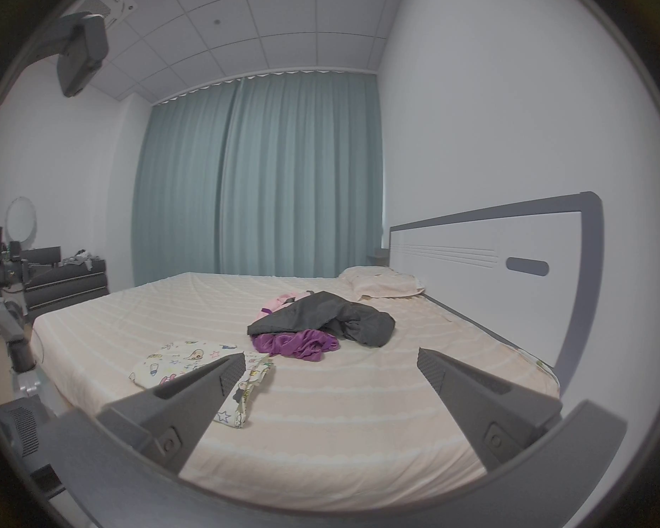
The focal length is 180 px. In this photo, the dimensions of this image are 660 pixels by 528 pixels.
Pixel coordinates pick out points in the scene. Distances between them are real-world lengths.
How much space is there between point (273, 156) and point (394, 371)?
6.768 feet

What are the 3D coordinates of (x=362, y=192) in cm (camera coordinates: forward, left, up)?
(184.1, -33.8, 74.8)

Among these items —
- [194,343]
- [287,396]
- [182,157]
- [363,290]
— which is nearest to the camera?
[287,396]

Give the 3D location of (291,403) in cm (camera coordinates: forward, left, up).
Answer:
(30.6, 7.5, -27.6)

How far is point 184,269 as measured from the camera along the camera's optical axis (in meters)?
1.79

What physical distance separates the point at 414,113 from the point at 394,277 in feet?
3.88

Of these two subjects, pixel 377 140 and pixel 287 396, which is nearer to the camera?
pixel 287 396

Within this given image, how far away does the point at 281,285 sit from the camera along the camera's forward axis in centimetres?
128.9

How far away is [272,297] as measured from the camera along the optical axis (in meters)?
0.99

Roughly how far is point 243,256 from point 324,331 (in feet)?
5.21

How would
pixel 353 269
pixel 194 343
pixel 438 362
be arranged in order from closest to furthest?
1. pixel 438 362
2. pixel 194 343
3. pixel 353 269

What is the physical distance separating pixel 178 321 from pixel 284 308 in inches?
17.54

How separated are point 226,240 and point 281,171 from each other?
93.1 cm

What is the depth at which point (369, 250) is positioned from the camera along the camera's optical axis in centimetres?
194.6

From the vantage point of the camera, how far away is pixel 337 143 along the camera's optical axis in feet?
5.75

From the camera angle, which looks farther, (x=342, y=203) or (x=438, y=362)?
(x=342, y=203)

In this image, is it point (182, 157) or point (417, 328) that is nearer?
point (417, 328)

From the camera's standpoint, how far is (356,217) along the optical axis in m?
1.89

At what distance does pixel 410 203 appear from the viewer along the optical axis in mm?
1233

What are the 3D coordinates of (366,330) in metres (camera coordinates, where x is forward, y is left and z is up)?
(0.532, -0.110, -0.201)

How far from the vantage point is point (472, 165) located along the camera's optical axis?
58.7 centimetres

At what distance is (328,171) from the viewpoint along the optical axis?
1777 millimetres

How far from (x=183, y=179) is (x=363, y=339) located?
8.209ft
